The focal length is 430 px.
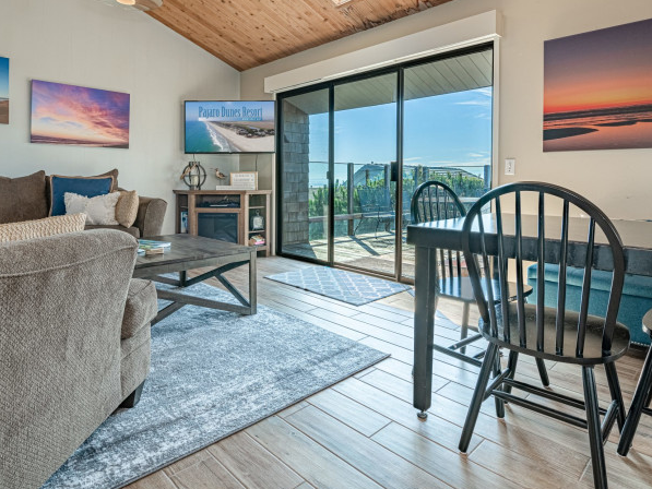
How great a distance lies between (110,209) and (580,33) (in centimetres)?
396

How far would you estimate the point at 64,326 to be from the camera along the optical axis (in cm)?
110

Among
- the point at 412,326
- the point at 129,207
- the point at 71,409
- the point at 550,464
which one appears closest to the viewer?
the point at 71,409

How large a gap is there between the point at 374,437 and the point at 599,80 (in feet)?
8.94

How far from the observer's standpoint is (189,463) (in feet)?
4.67

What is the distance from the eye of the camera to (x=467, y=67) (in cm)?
365

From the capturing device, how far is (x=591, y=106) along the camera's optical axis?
2.90 m

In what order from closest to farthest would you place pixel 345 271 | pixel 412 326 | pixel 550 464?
pixel 550 464, pixel 412 326, pixel 345 271

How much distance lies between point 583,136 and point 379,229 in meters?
1.99

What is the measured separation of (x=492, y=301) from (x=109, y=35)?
504 centimetres

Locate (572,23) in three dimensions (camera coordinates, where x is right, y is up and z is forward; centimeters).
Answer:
(168, 151, 297)

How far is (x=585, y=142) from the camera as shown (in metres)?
2.94

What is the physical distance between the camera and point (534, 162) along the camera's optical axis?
3197 millimetres

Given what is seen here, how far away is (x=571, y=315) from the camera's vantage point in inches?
64.3

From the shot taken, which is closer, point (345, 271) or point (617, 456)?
point (617, 456)

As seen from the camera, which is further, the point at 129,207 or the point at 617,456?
the point at 129,207

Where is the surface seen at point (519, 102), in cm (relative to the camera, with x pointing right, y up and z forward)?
(144, 107, 325)

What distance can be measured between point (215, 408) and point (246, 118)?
13.7 ft

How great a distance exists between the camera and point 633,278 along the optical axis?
7.63ft

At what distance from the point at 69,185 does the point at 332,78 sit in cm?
285

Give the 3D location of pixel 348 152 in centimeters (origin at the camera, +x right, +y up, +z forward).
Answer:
(24, 100, 466)

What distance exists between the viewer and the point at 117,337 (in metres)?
1.43

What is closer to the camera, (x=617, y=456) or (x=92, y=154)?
(x=617, y=456)
